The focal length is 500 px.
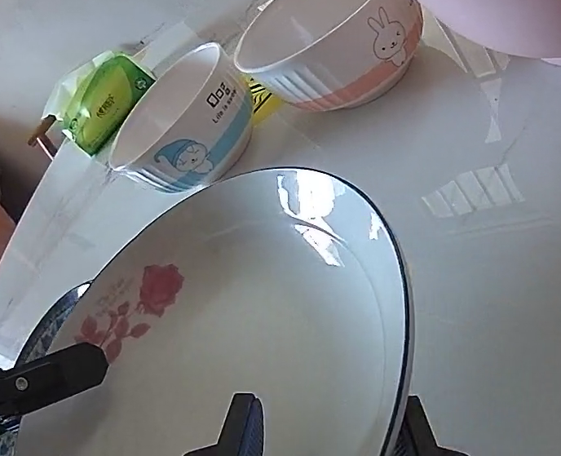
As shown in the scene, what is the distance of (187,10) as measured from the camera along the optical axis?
1341 mm

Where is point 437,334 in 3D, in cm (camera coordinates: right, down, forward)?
(5.6, 3.7, 17.0)

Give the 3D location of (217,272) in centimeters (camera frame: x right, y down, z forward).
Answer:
(-2.3, 1.6, 18.1)

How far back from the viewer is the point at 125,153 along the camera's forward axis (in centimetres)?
35.3

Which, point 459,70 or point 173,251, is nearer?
point 173,251

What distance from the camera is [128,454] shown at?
0.159m

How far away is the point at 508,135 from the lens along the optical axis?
19.9cm

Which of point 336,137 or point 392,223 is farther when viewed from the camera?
point 336,137

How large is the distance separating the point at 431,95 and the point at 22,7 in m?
1.674

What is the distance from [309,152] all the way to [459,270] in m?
0.134

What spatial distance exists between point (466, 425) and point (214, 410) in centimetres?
8.2

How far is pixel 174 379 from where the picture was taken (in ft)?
0.557

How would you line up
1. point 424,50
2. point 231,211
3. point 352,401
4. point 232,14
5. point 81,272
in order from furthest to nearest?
1. point 232,14
2. point 81,272
3. point 424,50
4. point 231,211
5. point 352,401

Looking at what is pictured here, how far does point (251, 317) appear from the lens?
0.542ft

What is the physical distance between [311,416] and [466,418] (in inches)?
2.11

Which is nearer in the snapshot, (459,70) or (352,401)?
(352,401)

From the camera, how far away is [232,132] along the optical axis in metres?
0.313

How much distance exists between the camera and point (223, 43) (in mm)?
519

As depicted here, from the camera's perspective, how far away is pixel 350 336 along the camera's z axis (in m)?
0.137

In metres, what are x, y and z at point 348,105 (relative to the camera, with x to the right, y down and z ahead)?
(0.036, -0.067, 0.265)

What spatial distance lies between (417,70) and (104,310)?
0.205 meters

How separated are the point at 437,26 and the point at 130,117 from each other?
0.761 feet

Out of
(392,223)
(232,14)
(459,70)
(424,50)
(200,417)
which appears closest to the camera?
(200,417)
